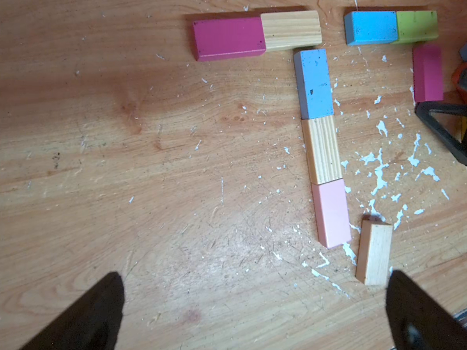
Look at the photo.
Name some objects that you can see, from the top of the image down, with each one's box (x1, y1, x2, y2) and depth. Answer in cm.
1. natural wooden block: [260, 10, 322, 51]; 23.9 cm
2. blue wooden block: [345, 11, 398, 46]; 27.0 cm
3. green wooden block: [393, 11, 439, 44]; 29.2 cm
4. pink wooden block: [193, 17, 266, 61]; 22.0 cm
5. pink wooden block: [413, 44, 444, 103]; 30.1 cm
6. blue wooden block: [294, 49, 333, 120]; 24.9 cm
7. natural wooden block: [302, 115, 342, 185]; 25.3 cm
8. pink wooden block: [311, 179, 351, 248]; 25.6 cm
9. natural wooden block: [356, 220, 393, 286]; 27.3 cm

